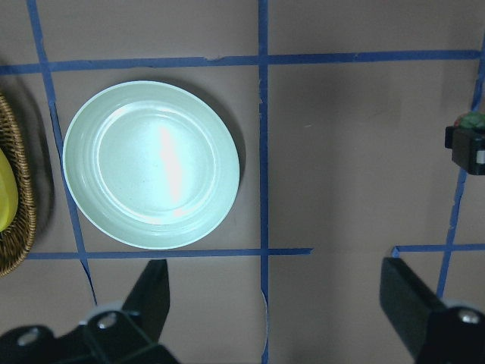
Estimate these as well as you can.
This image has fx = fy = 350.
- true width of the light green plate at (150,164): 19.5 cm
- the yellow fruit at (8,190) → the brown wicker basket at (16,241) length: 7.5 cm
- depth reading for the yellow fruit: 39.4 cm
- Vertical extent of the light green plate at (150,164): 2.2 cm
